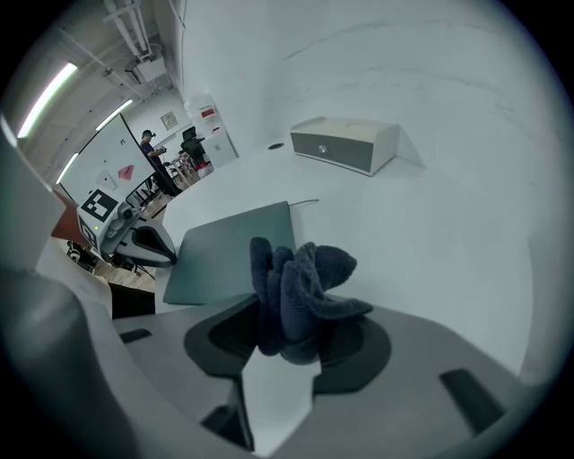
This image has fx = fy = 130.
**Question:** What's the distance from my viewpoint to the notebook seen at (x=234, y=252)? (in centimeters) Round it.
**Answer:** Maybe 18 centimeters.

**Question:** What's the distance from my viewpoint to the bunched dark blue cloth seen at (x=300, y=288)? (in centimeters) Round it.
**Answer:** Maybe 8 centimeters.

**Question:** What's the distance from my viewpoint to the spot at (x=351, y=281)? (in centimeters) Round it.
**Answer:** Maybe 13 centimeters.

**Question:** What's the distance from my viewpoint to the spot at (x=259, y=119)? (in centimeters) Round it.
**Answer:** Maybe 65 centimeters.

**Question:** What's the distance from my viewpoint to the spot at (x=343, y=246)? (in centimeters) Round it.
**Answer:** Maybe 16 centimeters.

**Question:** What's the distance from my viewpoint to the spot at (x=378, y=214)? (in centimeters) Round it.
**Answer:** Maybe 17 centimeters.

